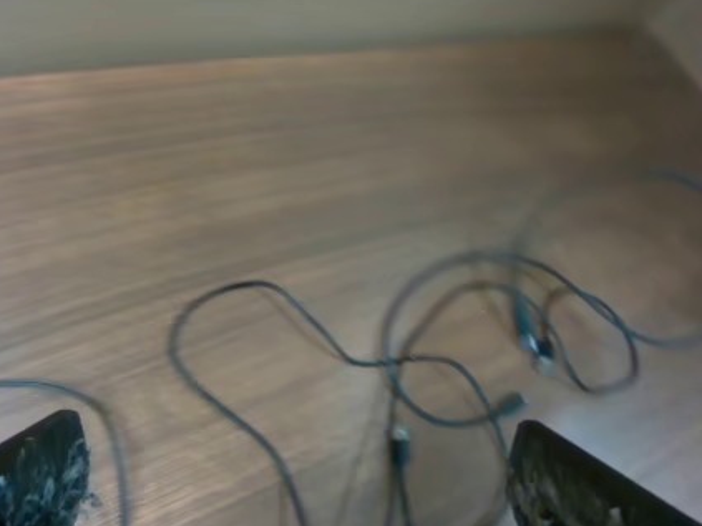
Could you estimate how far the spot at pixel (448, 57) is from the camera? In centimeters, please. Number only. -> 67.2
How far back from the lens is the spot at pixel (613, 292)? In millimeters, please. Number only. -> 588
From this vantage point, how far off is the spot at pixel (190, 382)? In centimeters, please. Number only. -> 37.6
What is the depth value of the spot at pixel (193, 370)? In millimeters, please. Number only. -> 381
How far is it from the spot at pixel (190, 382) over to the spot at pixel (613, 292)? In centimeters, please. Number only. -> 44.5
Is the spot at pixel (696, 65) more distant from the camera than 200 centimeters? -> No
